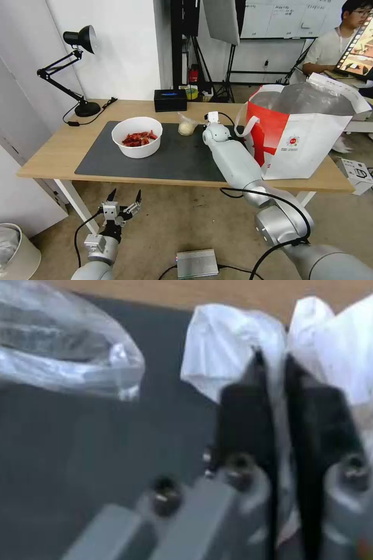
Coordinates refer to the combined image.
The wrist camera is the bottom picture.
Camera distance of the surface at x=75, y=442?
121 millimetres.
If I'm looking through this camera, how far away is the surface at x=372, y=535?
80 millimetres.
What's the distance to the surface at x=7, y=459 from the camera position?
116 millimetres.
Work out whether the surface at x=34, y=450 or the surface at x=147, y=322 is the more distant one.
The surface at x=147, y=322.
